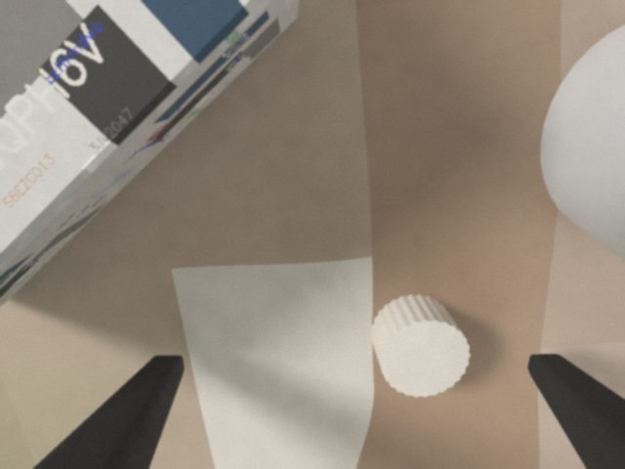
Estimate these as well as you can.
What is the two-direction offset between the gripper axis and the cap located at [419, 346], in centimetres? Answer: 1.4 right and 0.6 up
What is the two-direction offset between the gripper axis and the spot at [500, 177], in centimetres? Answer: 3.3 right and 4.2 up
What is the two-direction offset between the gripper axis and the spot at [364, 9], in centimetres? Answer: 0.0 right and 7.7 up
